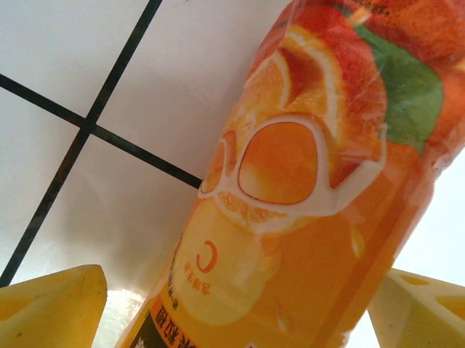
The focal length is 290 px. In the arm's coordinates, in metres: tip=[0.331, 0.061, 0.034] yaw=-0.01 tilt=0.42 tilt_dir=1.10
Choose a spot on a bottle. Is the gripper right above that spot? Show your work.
Bottle: pixel (344, 127)
Going straight down, the gripper lands at: (222, 251)
Offset right in the picture ~ 0.016 m
Offset up in the picture ~ 0.047 m
Picture right, in the arm's axes = (cos(yaw), sin(yaw)) = (cos(-0.01), sin(-0.01)) = (1.000, -0.010)
Picture up, in the arm's axes = (-sin(yaw), cos(yaw)) = (0.010, 1.000)
Move = offset right * picture right + offset up * picture up = 0.016 * (1.000, -0.010) + 0.047 * (0.010, 1.000) = (0.016, 0.047) m
Goal = tip + move = (0.331, 0.061) + (0.016, 0.047) = (0.347, 0.108) m
Length of the move = sqrt(0.016**2 + 0.047**2) = 0.050 m
Lined up (within 0.02 m)? 0.050 >= 0.02, so no
